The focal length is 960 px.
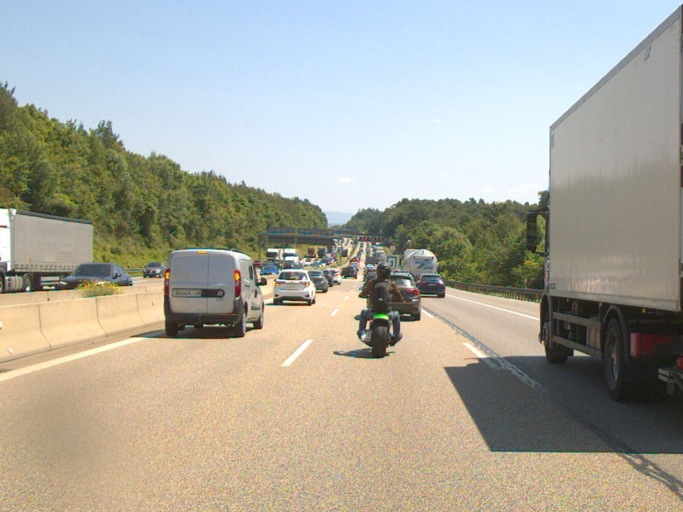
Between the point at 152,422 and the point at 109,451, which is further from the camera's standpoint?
the point at 152,422

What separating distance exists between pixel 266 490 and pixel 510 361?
10.9 m

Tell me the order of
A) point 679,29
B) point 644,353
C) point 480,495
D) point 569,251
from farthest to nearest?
point 569,251 > point 644,353 > point 679,29 > point 480,495

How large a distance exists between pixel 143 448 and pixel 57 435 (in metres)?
1.19

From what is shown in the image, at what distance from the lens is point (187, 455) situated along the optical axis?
809 centimetres

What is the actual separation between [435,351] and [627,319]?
24.5ft

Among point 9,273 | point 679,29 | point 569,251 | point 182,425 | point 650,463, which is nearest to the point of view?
point 650,463

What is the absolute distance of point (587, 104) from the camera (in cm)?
1339

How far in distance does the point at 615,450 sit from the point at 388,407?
330 cm

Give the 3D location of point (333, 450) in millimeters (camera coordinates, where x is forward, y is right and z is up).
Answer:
(8317, -62, -1597)

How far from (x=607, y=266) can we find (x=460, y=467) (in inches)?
210

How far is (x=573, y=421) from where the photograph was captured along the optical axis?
10.0 meters

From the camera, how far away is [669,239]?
30.6 ft

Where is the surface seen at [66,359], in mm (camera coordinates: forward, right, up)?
(16348, -4542, -1640)

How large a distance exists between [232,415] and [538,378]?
572 cm

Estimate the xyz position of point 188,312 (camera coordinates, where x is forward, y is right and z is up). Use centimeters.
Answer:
(2086, -324, -114)

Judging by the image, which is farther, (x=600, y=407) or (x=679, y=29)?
(x=600, y=407)

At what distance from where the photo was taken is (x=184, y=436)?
9014 mm

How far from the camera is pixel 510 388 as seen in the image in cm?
1300

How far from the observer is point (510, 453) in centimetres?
828

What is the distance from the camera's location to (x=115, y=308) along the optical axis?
22.6 m

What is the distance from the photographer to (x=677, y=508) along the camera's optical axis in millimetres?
6363

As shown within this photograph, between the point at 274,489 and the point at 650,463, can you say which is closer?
the point at 274,489
